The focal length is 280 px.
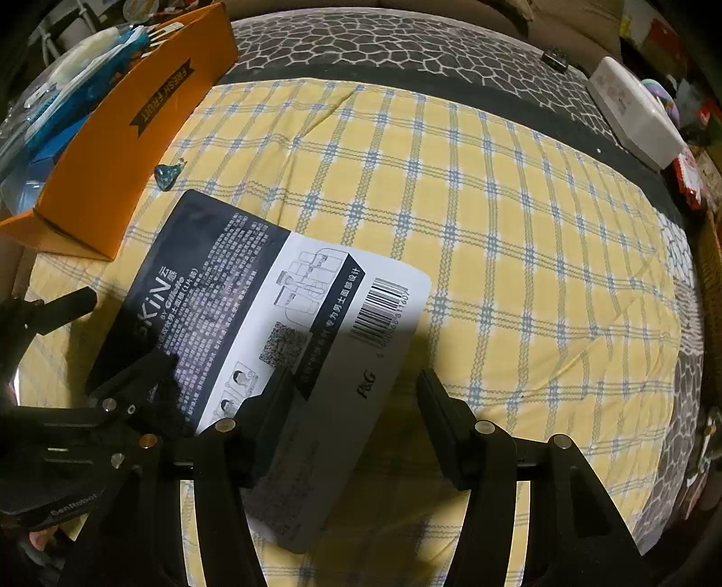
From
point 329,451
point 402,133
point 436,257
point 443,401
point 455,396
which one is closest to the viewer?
point 443,401

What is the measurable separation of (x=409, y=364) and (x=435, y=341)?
0.062 feet

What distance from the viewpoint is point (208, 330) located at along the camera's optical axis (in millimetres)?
141

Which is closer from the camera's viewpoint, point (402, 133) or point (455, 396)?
point (455, 396)

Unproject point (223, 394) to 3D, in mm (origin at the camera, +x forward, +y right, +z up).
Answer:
(134, -71, -51)

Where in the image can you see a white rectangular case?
(636, 113)

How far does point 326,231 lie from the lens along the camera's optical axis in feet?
0.528

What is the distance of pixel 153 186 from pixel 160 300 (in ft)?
0.371

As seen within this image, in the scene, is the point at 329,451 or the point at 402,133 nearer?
the point at 329,451

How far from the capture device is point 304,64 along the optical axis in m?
0.216

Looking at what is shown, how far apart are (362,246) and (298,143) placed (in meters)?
0.097

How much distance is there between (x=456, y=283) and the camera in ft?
0.499

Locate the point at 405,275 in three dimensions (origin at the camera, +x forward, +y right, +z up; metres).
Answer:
(0.131, 0.025, 0.012)

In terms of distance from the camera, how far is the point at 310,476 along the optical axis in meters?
0.110

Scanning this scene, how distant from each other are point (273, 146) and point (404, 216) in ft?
0.366

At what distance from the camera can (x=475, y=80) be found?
0.211 metres

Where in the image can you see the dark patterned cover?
(406, 40)

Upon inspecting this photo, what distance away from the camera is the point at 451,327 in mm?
146

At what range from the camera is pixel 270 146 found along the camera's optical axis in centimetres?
17.8
